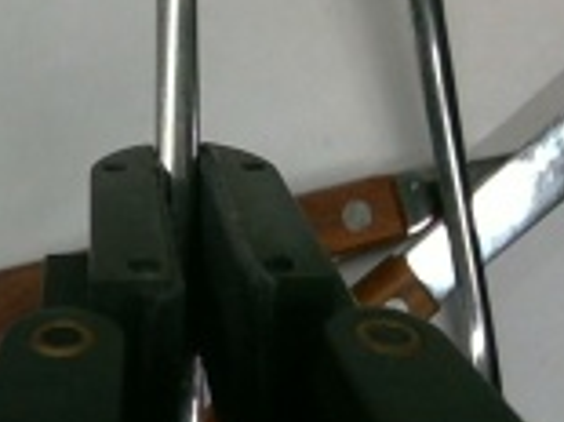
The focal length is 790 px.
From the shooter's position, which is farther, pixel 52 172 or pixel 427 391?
pixel 52 172

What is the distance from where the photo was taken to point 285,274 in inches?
3.00

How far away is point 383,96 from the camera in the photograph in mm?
174

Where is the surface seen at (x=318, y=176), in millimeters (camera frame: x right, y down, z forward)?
(7, -7, 168)

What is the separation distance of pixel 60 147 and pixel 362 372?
0.101 m

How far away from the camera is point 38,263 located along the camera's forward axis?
144 millimetres

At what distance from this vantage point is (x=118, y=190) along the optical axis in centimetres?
9.0

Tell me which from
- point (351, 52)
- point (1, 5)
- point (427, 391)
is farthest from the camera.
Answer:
point (351, 52)

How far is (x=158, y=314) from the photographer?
7.6 centimetres

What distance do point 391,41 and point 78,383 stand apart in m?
0.129

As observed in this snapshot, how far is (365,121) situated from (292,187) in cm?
2.1

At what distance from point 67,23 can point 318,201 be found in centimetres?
6.2

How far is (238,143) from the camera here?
16.4 centimetres

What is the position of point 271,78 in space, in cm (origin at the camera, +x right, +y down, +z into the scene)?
(-0.3, -2.8, 16.7)

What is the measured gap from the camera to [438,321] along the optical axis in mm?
175

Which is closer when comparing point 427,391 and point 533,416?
point 427,391

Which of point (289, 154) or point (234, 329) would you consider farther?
point (289, 154)

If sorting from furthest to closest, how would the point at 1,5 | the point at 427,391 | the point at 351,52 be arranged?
the point at 351,52, the point at 1,5, the point at 427,391

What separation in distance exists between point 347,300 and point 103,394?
0.088 feet

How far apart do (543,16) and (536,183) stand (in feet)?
0.127

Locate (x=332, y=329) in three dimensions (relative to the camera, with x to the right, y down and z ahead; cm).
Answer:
(0.4, 1.1, 7.5)

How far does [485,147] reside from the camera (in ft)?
0.589

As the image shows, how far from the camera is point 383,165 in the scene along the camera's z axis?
0.567 feet
